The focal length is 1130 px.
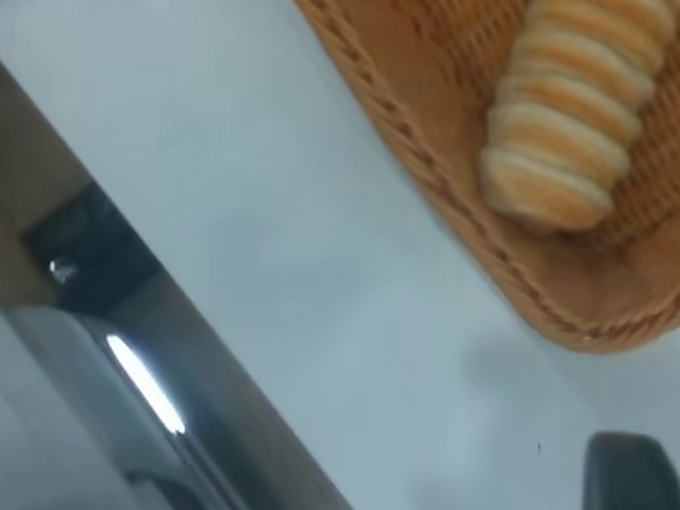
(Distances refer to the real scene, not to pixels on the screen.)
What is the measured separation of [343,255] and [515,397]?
0.336ft

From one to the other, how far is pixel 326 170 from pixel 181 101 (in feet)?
0.256

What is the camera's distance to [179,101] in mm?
545

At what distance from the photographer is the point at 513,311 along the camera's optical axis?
517 mm

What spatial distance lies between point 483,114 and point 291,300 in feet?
0.408

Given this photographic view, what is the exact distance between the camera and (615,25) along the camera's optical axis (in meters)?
0.464

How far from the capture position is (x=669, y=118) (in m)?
0.504

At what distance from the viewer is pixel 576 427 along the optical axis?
510 mm

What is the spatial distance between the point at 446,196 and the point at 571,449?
0.483 feet

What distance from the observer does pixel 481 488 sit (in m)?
0.514

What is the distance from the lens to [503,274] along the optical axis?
1.408 feet

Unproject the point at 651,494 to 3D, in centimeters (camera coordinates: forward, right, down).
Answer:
(10.7, 2.9, 2.3)

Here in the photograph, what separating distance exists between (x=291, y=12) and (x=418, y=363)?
0.177 meters

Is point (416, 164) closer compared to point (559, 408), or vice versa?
point (416, 164)

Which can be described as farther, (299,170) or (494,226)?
(299,170)

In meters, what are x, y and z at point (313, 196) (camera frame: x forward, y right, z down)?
(0.533, -0.012, -0.028)

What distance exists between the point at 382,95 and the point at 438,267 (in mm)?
110

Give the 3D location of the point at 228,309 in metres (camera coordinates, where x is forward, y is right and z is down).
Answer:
(0.536, -0.052, 0.026)

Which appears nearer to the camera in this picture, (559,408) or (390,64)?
(390,64)

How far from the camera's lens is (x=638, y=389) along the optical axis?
507 millimetres

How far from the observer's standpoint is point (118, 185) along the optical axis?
54.6cm
